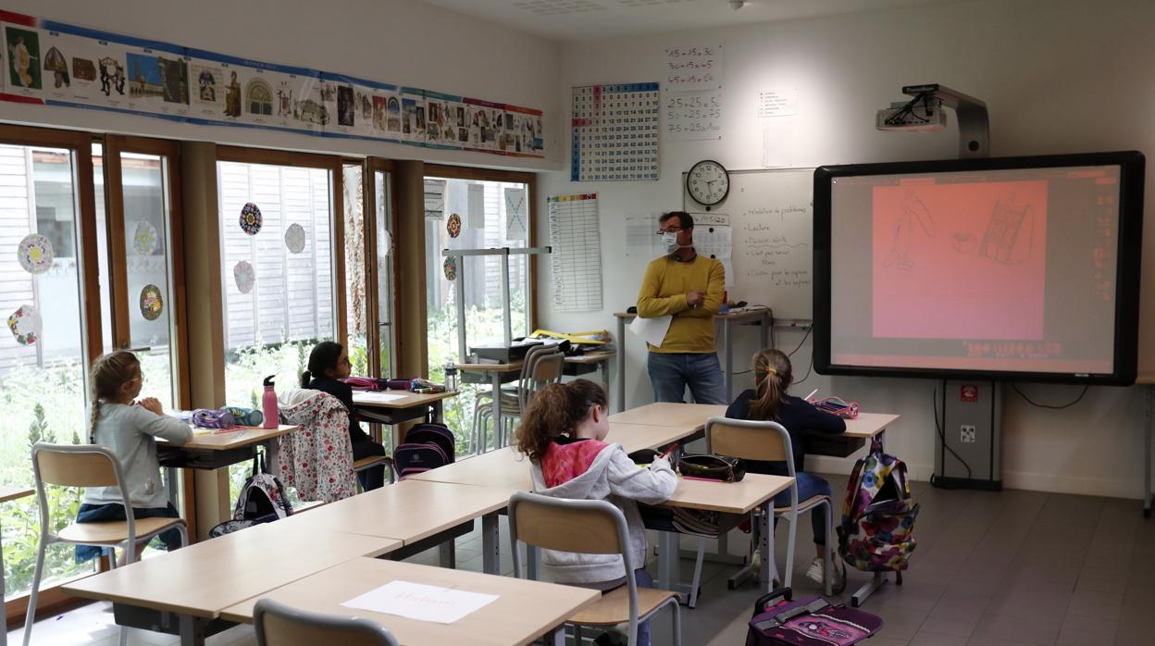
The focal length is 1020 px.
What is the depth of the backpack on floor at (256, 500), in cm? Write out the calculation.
Opposite edges: (209, 531), (293, 507)
True span ≈ 29.9 cm
Apparent span = √((293 - 209)² + (531 - 507)²) = 87 px
Distance = focal length · true span / apparent span = 1020 · 29.9 / 87 = 350.6 cm
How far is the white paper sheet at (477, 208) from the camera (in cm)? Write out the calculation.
Opposite edges: (475, 183), (476, 229)
True span ≈ 30.7 cm
Apparent span = √((476 - 475)² + (229 - 183)²) = 46 px
Distance = focal length · true span / apparent span = 1020 · 30.7 / 46 = 680.7 cm
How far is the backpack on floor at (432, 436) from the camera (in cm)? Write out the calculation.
Opposite edges: (405, 435), (455, 458)
True span ≈ 26.6 cm
Apparent span = √((455 - 405)² + (458 - 435)²) = 55 px
Distance = focal length · true span / apparent span = 1020 · 26.6 / 55 = 493.3 cm
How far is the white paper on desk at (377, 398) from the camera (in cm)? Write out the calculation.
Opposite edges: (353, 393), (408, 397)
True span ≈ 28.1 cm
Apparent span = √((408 - 353)² + (397 - 393)²) = 55 px
Distance = focal length · true span / apparent span = 1020 · 28.1 / 55 = 521.1 cm
